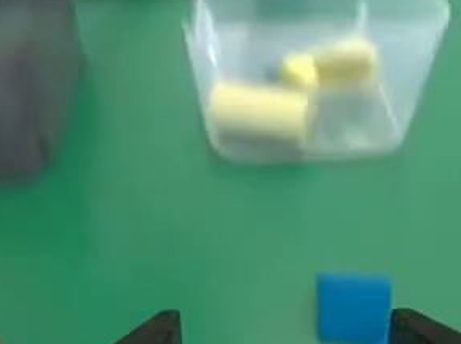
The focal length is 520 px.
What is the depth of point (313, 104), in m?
0.29
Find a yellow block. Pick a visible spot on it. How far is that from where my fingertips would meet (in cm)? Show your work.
Where the fingertips would meet: at (284, 329), depth ~ 10.9 cm
Yellow block: at (254, 110), depth ~ 29.6 cm
Ahead = object depth - fingertip depth = 29.6 - 10.9 = 18.7 cm
Right of the fingertips ~ 0.1 cm
Down from the fingertips ~ -9.3 cm
Total distance = sqrt(ahead**2 + right**2 + down**2) = sqrt(18.7**2 + 0.1**2 + (-9.3)**2) = 20.9 cm
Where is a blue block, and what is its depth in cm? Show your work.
Pixel: (353, 295)
Opposite edges: (354, 274), (354, 341)
Span in the image = 341 - 274 = 67 px
True span ~ 3.0 cm
Distance = focal length * true span / span in the image = 520 * 3.0 / 67 = 23.3 cm
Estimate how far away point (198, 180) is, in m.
0.31
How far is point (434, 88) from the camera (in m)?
0.36
